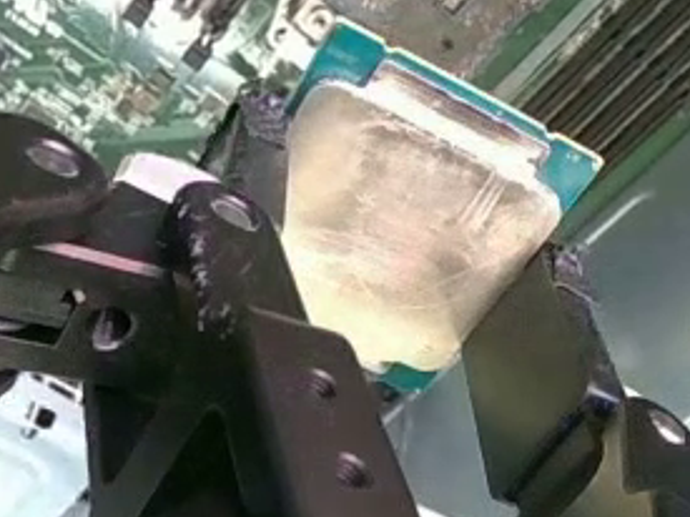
Is the gap between the camera and the cpu at (415, 229) smaller than 6 cm? True or false? Answer: False
Which is nearer to the camera, would you say: the point at (229, 244) or the point at (493, 327)? Answer: The point at (229, 244)
The point at (568, 23) closer than the point at (518, 159)? True or false? Answer: False
What's the range from the camera to the point at (106, 114)? Answer: 31.8 cm
How far is the point at (462, 89) from where the picture was taken? Answer: 14.2 cm
